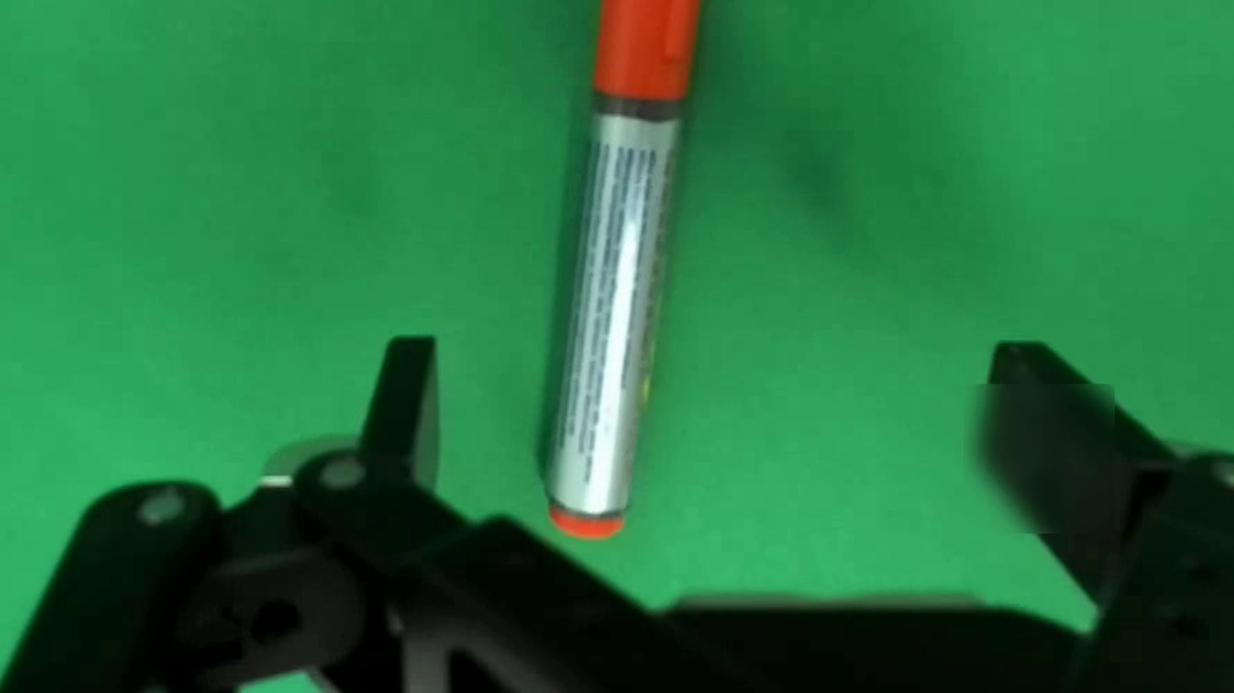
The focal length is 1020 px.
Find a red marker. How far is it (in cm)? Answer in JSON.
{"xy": [620, 252], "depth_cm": 19.6}
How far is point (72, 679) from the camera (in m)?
0.084
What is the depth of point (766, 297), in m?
0.219
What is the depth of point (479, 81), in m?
0.197
